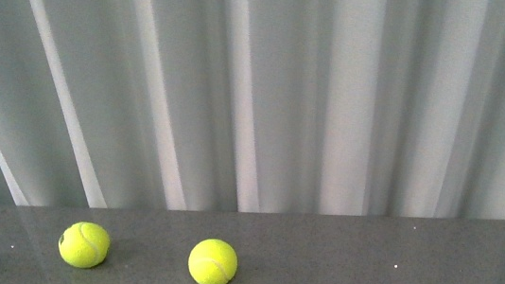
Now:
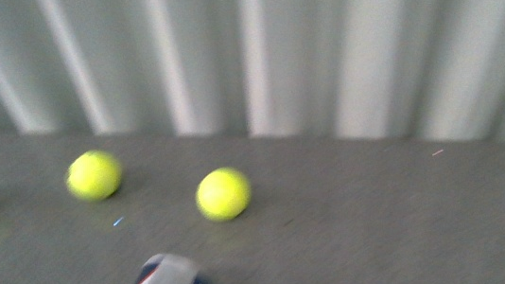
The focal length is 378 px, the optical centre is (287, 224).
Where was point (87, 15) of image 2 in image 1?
[94, 101]
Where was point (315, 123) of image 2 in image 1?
[299, 201]
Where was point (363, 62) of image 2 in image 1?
[343, 147]
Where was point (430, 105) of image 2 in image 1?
[405, 185]
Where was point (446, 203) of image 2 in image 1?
[427, 272]
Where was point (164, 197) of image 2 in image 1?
[151, 267]
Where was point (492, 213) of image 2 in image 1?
[470, 282]
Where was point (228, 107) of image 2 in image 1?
[217, 185]
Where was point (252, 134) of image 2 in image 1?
[240, 211]
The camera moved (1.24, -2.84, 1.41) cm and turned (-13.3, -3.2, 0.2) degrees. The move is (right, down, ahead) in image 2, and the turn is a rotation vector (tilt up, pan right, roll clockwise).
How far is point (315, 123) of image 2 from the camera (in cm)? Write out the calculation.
In image 1: (299, 201)
Lens distortion: small
Without the rotation = (299, 201) rotated by (13.3, 3.2, -0.2) degrees = (321, 110)
Disparity in y = 110 − 123 = -13 px
Pixels from centre = 110 − 224 = -114 px
Depth = (focal length × move down − pixels from centre × move ahead) ÷ disparity = (378 × (-2.84) − (-114) × 1.41) ÷ (-13) = (-1073.52 − (-160.74)) ÷ (-13) = -912.78 ÷ (-13) = 70.2 cm
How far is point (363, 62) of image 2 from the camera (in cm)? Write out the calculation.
In image 1: (343, 147)
Lens distortion: small
Without the rotation = (343, 147) rotated by (13.3, 3.2, -0.2) degrees = (370, 48)
Disparity in y = 48 − 62 = -14 px
Pixels from centre = 48 − 224 = -176 px
Depth = (focal length × move down − pixels from centre × move ahead) ÷ disparity = (378 × (-2.84) − (-176) × 1.41) ÷ (-14) = (-1073.52 − (-248.16)) ÷ (-14) = -825.36 ÷ (-14) = 59.0 cm
